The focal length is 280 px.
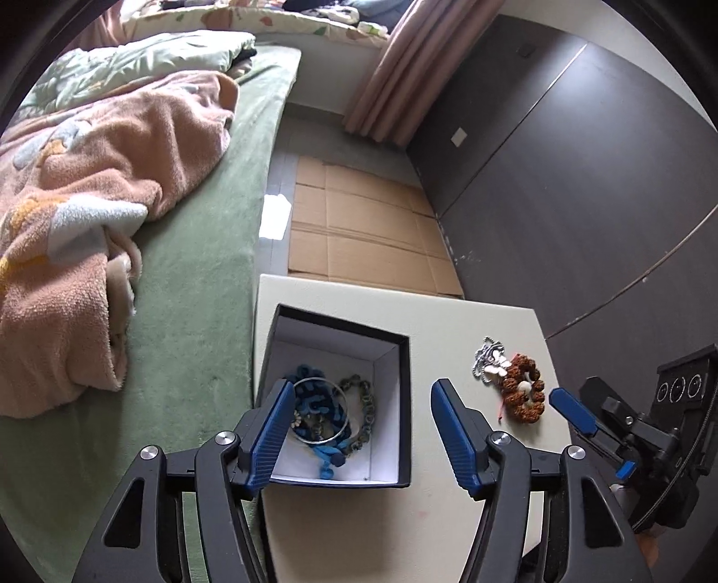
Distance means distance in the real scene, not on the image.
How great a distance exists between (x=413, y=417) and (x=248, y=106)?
59.2 centimetres

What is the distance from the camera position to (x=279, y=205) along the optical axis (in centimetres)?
90.4

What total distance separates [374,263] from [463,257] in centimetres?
39.7

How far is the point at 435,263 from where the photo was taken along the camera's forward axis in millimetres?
1074

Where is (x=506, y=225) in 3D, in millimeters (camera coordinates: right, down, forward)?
(519, -308, 858)

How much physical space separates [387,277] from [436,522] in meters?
0.801

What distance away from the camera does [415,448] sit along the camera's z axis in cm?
22.8

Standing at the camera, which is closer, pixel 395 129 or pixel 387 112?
pixel 387 112

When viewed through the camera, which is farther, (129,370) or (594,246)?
(594,246)

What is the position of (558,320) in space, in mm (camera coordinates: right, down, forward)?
(576, 26, 661)

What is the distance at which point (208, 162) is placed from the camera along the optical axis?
0.267 metres

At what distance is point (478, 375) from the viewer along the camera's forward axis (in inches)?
11.81

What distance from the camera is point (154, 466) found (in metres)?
0.053

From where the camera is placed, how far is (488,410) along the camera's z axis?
0.927ft

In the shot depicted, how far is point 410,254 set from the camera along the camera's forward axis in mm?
1039

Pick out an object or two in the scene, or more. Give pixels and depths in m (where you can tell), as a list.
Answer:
- white table (449, 322): 0.320 m
- olive bead bracelet (366, 406)
- green sheet (189, 277): 0.216 m
- silver chain (489, 363)
- dark wall panel (584, 179)
- blue braided bracelet (314, 404)

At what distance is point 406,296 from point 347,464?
0.191 meters

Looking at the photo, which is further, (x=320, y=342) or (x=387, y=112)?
(x=387, y=112)
